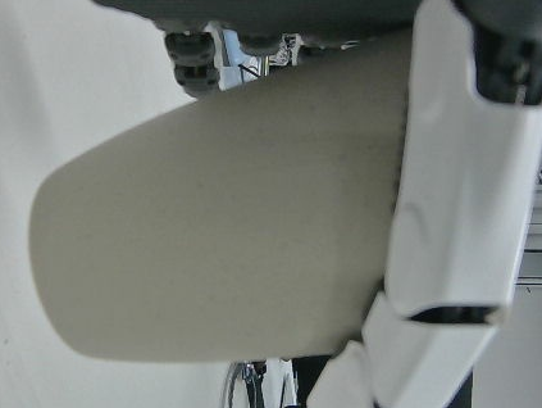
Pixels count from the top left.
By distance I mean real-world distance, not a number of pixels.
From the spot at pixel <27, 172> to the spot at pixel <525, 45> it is thirty centimetres.
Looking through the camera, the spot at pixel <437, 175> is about eight centimetres away.
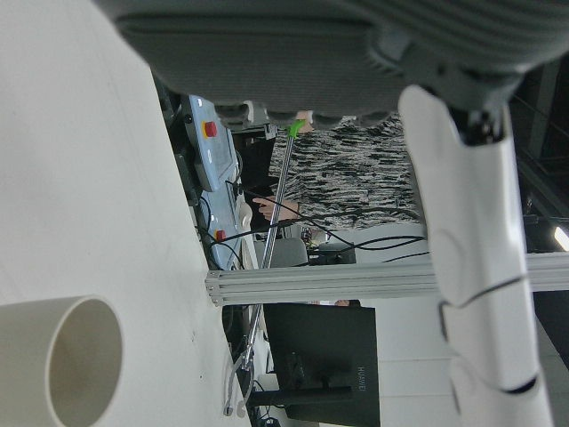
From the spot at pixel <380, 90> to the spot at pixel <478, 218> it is four centimetres.
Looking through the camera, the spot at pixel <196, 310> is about sixty-seven centimetres away.
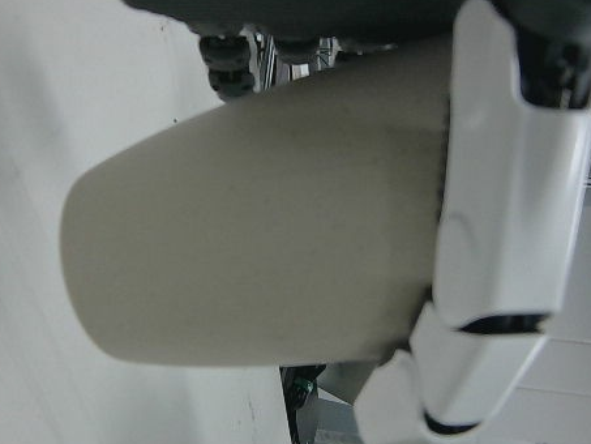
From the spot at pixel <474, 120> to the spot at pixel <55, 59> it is twenty-nine centimetres.
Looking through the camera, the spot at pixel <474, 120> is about eight centimetres away.
